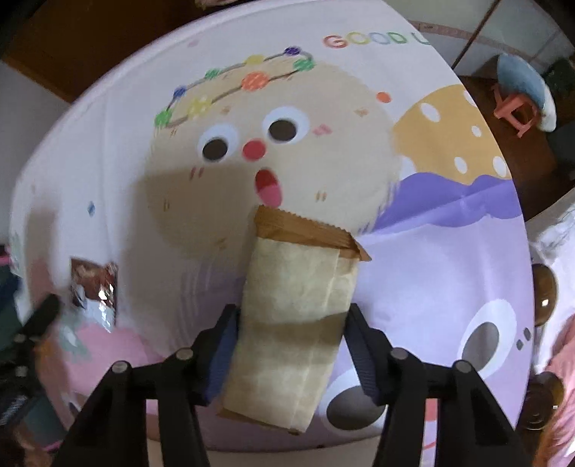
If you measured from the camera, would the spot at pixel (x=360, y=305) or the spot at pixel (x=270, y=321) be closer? the spot at pixel (x=270, y=321)
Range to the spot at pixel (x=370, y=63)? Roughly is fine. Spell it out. fourteen centimetres
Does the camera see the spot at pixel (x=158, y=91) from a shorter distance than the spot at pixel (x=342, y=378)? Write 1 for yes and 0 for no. 0
